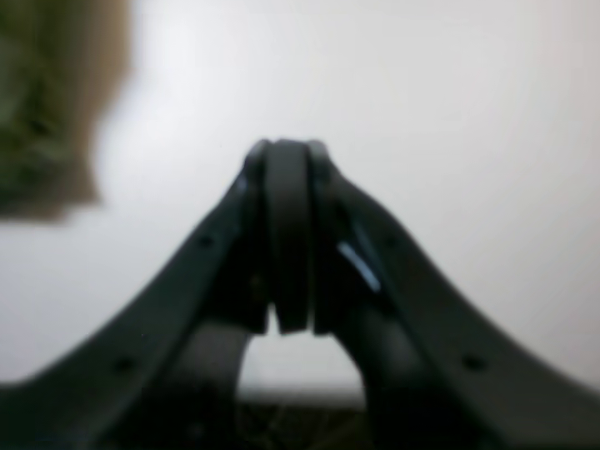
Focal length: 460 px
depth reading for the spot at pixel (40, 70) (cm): 21
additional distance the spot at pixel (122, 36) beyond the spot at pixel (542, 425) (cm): 17
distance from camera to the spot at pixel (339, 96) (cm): 20
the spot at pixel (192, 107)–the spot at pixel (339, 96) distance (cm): 7
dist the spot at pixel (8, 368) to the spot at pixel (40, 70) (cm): 13
